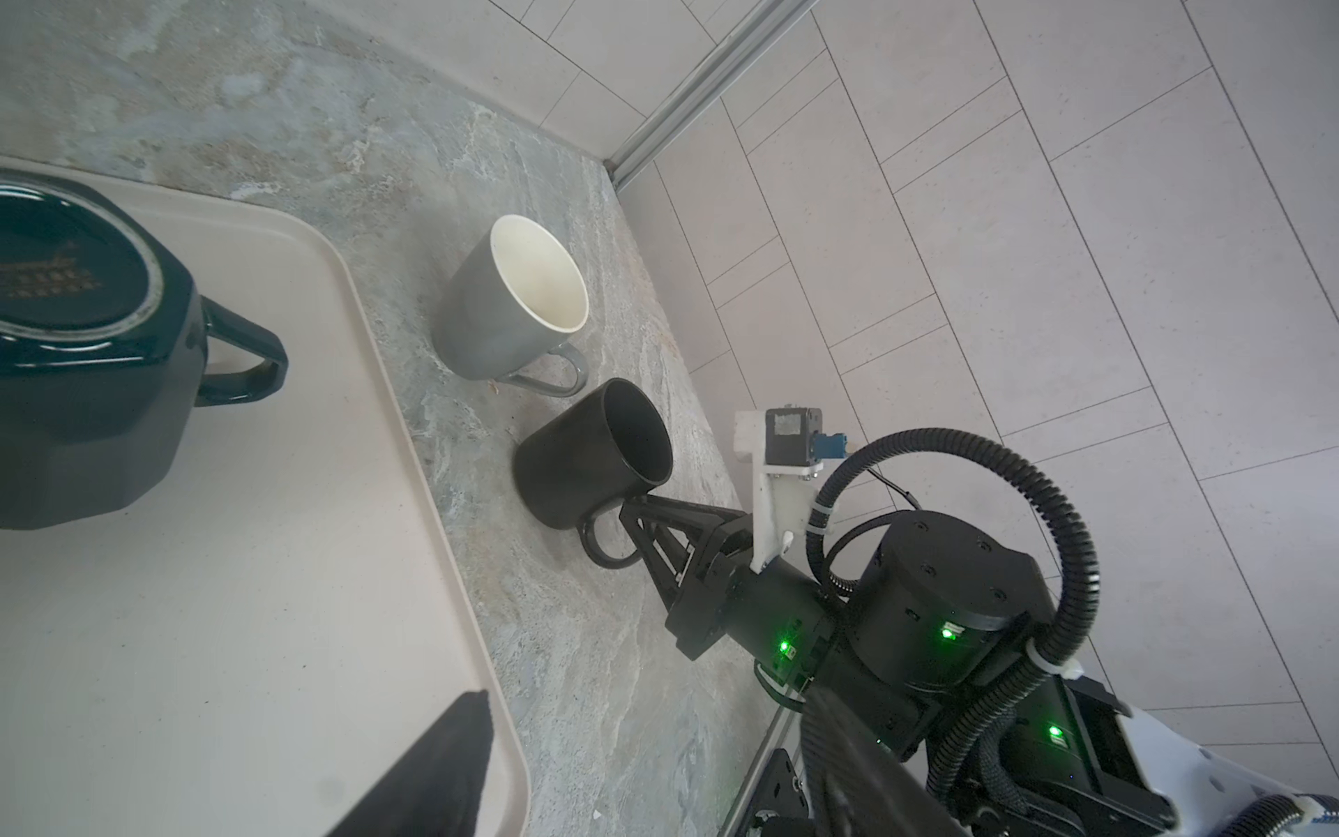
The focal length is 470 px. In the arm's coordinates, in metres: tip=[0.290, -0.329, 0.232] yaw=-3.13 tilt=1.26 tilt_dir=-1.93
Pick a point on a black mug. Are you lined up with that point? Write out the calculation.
Black mug: pixel (597, 457)
Going straight down, the gripper lands at: (295, 757)
Offset right in the image ≈ 0.101 m
Offset up in the image ≈ 0.168 m
Image right, in the arm's axes = (cos(yaw), sin(yaw)) = (cos(-3.13), sin(-3.13)) = (-1.000, -0.012)
Image up, in the arm's axes = (-sin(yaw), cos(yaw)) = (0.012, -1.000)
Move = offset right · image right + offset up · image up = 0.101 · (-1.000, -0.012) + 0.168 · (0.012, -1.000) = (-0.099, -0.169) m
Target = tip + move = (0.290, -0.329) + (-0.099, -0.169) = (0.191, -0.498) m
Distance to move = √((-0.099)² + (-0.169)²) = 0.196 m
Lined up (within 0.02 m)? 0.196 ≥ 0.02, so no
